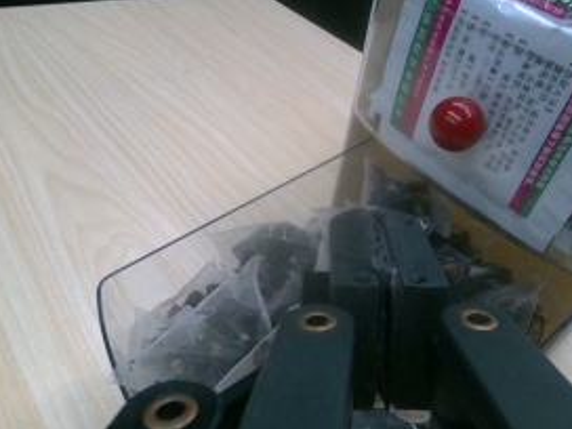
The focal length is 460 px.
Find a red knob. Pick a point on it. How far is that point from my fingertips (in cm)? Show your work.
Where the fingertips would meet: pixel (363, 241), depth: about 11.2 cm
Red knob: pixel (457, 123), depth: about 14.1 cm
Forward = object depth - fingertip depth = 14.1 - 11.2 = 2.9 cm
Right of the fingertips: about 3.1 cm
Down from the fingertips: about -3.5 cm
Straight-line distance = sqrt(forward^2 + right^2 + down^2) = sqrt(2.9^2 + 3.1^2 + (-3.5)^2) = 5.5 cm
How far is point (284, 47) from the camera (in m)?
0.497
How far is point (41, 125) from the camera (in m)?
0.329
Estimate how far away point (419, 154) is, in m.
0.173
